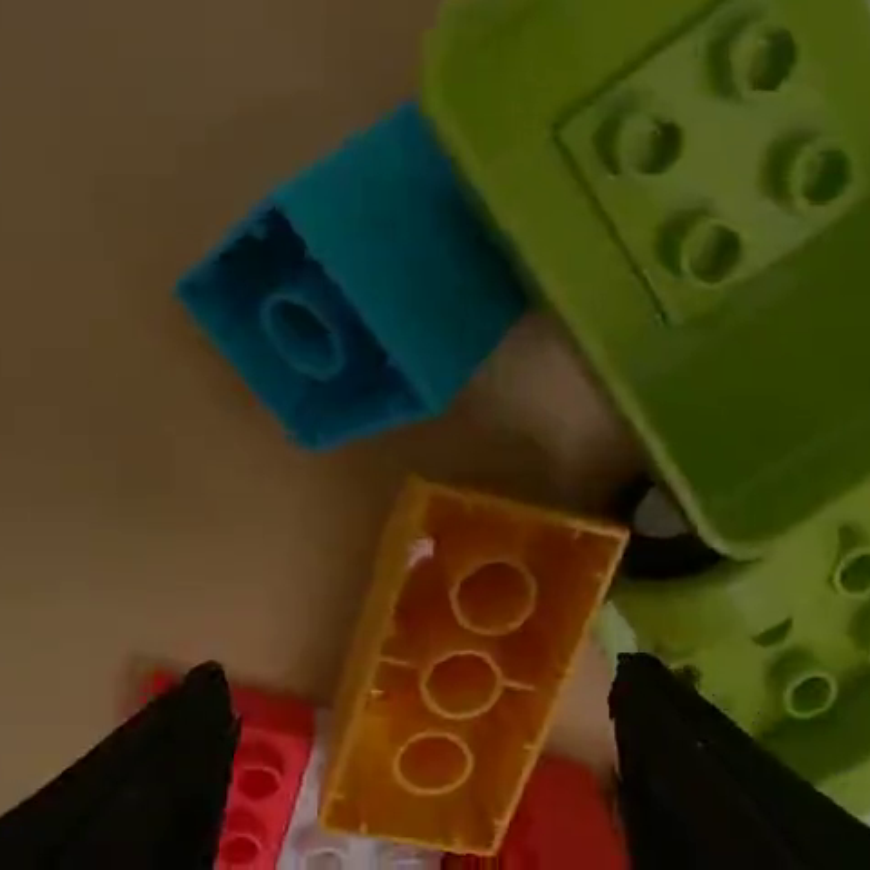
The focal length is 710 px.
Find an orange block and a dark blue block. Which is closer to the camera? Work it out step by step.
Orange block: pixel (490, 588), depth ≈ 11.0 cm
Dark blue block: pixel (361, 294), depth ≈ 8.3 cm
Depths: 8.3 < 11.0
Answer: dark blue block
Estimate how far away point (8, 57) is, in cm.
9.9
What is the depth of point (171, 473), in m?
0.120
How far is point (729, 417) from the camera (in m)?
0.092
